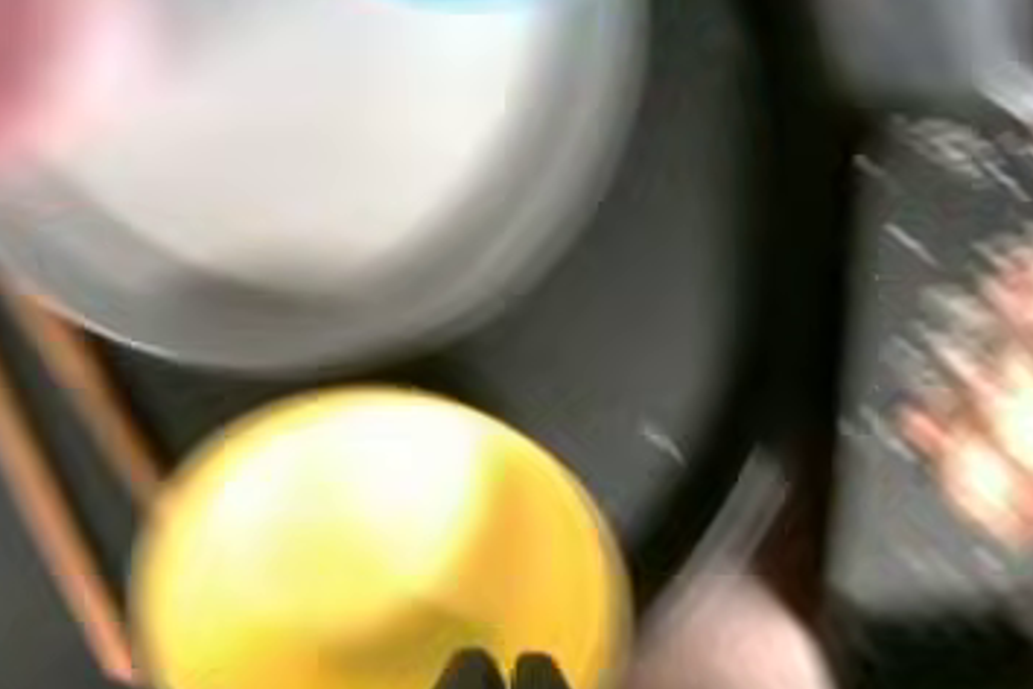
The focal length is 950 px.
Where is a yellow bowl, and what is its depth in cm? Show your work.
Position in the image: (372, 541)
Endpoints: (150, 678), (584, 492)
Span in the image = sqrt((584 - 150)^2 + (678 - 492)^2) = 472 px
True span ≈ 12.7 cm
Depth = focal length * true span / span in the image = 950 * 12.7 / 472 = 25.6 cm
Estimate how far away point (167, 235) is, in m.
0.27
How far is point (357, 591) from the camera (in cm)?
26.7
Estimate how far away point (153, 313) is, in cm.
26.8
